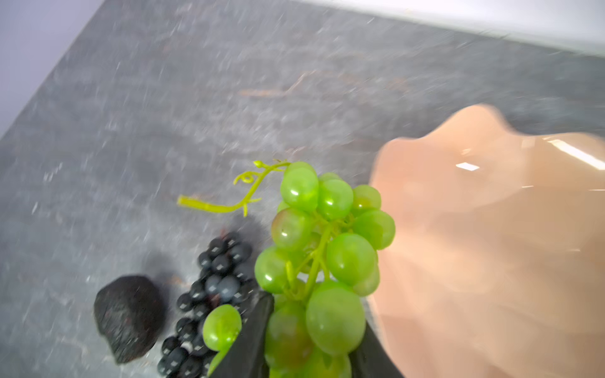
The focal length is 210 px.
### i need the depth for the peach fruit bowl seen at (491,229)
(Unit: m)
0.230 m

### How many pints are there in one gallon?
There are eight pints in one gallon.

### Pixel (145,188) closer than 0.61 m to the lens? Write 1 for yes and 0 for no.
1

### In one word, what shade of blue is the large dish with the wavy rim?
Peach

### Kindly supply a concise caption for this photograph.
Gripper holding fruit beside a dish

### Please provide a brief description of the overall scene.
A dark gripper holds a bunch of green grapes above a grey, mottled surface. A glossy peach-coloured dish with a wavy rim occupies the right side, while a cluster of dark grapes and a rough black object lie towards the lower left.

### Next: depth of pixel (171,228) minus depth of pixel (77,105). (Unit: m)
-0.089 m

